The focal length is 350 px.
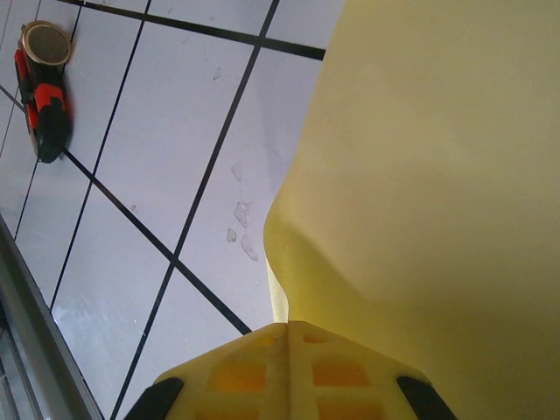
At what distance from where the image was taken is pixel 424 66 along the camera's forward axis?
9.7 centimetres

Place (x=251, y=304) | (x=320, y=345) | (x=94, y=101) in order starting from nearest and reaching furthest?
(x=320, y=345) → (x=251, y=304) → (x=94, y=101)

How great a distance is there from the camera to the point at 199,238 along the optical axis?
0.483 feet

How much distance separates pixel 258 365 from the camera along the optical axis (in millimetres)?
70

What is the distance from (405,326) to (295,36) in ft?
0.345

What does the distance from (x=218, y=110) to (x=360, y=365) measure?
11.7 cm

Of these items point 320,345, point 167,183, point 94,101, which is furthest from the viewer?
point 94,101

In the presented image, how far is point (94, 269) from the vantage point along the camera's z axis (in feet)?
0.664

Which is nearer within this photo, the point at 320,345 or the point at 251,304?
the point at 320,345

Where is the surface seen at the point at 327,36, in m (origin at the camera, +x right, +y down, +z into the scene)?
(0.016, -0.061, 0.118)

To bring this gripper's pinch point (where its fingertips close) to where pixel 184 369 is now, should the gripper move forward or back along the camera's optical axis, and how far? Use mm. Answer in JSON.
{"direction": "back", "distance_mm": 26}

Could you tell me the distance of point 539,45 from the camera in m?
0.081

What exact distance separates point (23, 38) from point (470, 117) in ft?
0.941

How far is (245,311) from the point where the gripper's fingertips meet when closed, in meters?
0.038

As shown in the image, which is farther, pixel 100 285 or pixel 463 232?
pixel 100 285

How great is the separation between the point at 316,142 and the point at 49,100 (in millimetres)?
215

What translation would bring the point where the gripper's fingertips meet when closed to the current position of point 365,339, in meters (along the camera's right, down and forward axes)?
(0.023, 0.002, 0.006)

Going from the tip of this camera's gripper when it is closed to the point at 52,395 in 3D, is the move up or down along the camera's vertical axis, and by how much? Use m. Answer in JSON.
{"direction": "down", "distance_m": 0.079}

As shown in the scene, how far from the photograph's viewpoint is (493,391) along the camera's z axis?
0.262ft

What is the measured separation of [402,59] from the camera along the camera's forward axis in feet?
0.331

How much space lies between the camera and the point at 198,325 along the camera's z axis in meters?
0.143

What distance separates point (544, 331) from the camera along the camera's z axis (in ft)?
0.247

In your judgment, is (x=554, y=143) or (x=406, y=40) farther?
(x=406, y=40)

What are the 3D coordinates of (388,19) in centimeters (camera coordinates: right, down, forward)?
(3.3, -5.9, 10.5)

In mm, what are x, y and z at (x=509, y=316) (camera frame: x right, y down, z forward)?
(53, 24, 79)

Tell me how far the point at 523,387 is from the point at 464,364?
0.012 m

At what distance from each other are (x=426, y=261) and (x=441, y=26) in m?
0.065
